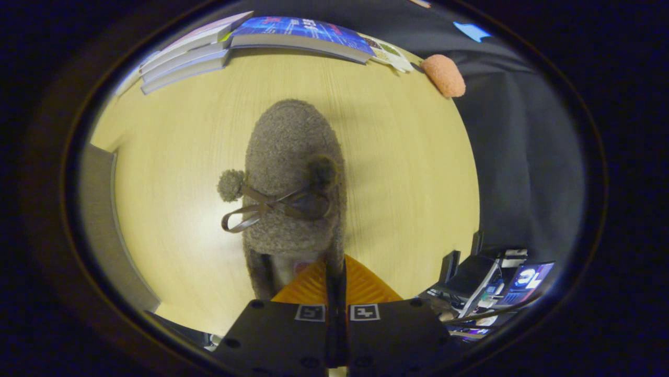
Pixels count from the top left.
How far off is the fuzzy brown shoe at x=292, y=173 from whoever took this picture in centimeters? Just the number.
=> 9.4
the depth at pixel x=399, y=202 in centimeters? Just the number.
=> 23.9
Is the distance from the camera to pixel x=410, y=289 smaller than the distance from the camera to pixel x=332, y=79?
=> No
